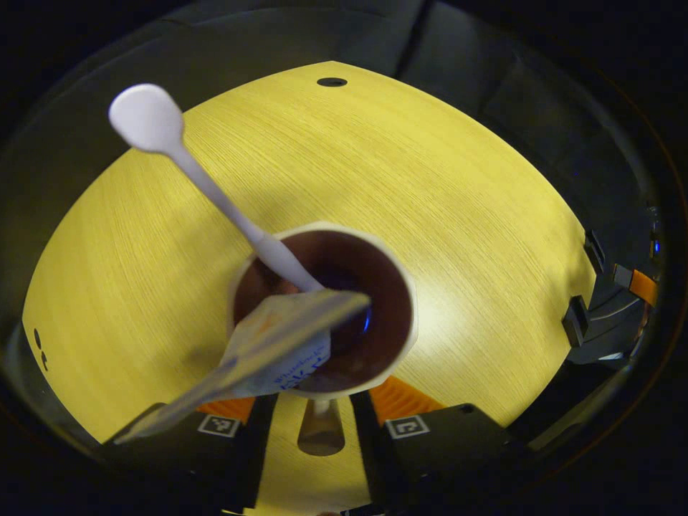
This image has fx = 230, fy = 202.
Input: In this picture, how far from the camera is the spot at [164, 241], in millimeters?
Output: 182 mm.
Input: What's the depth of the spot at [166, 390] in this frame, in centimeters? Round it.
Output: 14 cm.
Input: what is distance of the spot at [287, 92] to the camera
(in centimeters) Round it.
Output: 26 cm.
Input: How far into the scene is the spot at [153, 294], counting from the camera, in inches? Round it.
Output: 7 in.
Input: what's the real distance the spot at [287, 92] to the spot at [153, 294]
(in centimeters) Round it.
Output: 37 cm.
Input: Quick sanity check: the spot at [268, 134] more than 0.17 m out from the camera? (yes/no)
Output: Yes.
